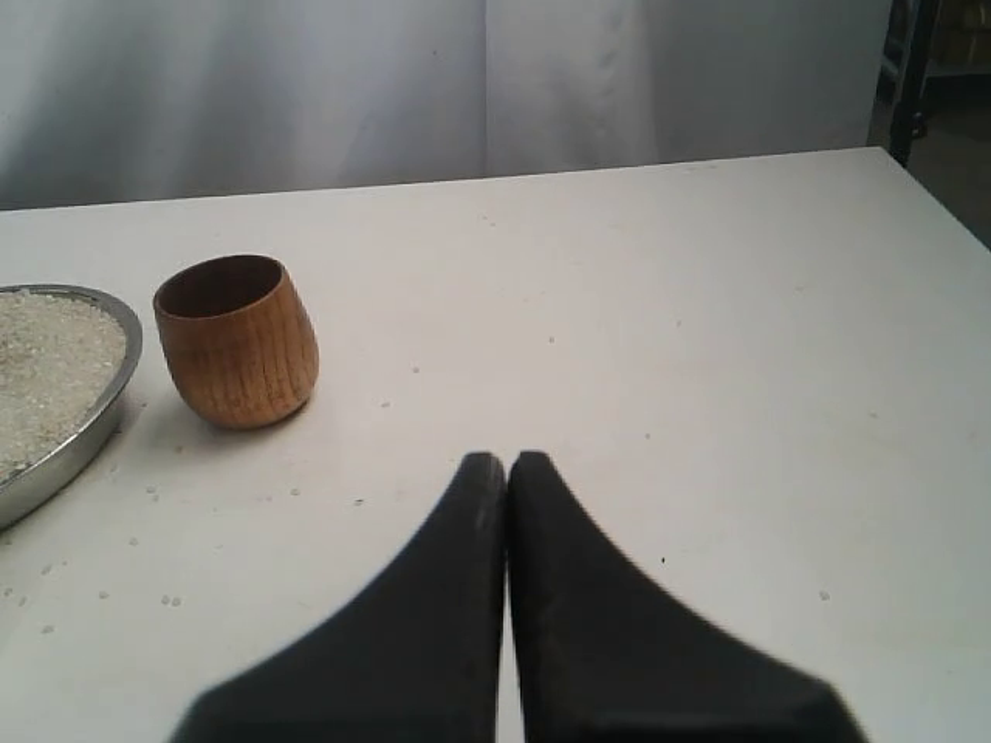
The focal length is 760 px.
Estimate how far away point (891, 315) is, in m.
0.455
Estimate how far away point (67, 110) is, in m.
0.855
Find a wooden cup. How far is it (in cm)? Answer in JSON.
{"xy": [236, 332], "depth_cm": 37.2}
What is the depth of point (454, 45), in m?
0.802
